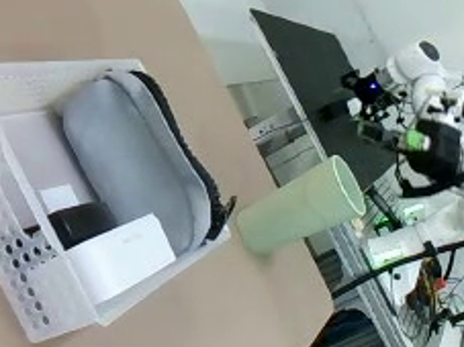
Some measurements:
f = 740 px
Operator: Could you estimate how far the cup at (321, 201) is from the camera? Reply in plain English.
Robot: Somewhere near 953 millimetres.
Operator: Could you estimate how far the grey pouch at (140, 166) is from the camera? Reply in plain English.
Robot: Somewhere near 701 millimetres.
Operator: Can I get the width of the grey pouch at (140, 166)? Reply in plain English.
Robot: Something like 99 millimetres.
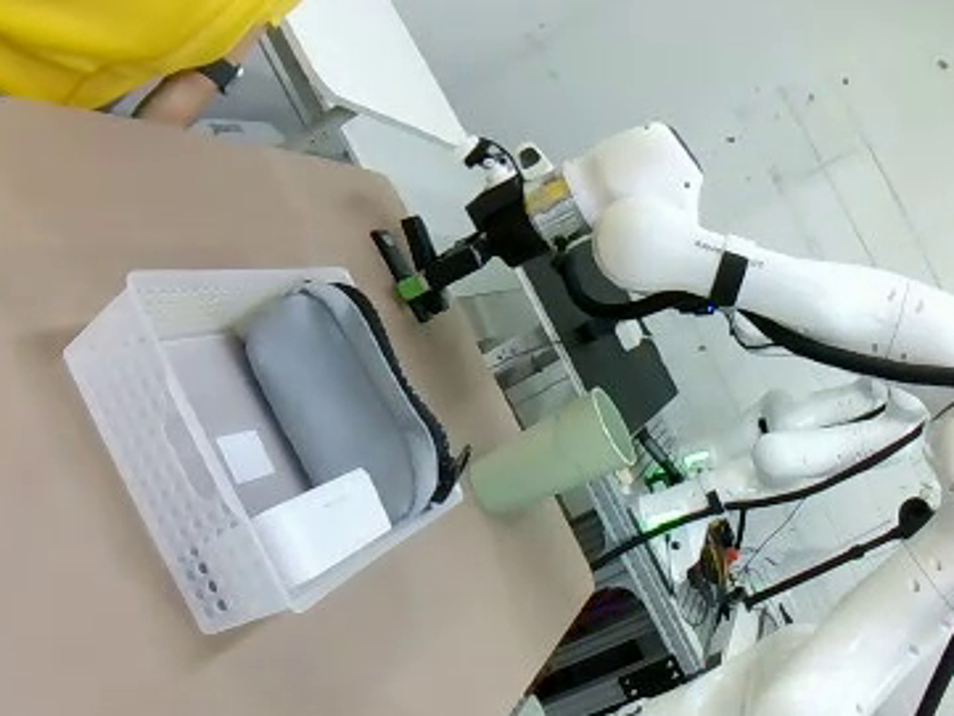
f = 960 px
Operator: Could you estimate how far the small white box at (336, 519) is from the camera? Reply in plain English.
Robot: Somewhere near 595 millimetres.
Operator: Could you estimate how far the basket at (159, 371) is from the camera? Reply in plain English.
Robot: Somewhere near 510 millimetres.
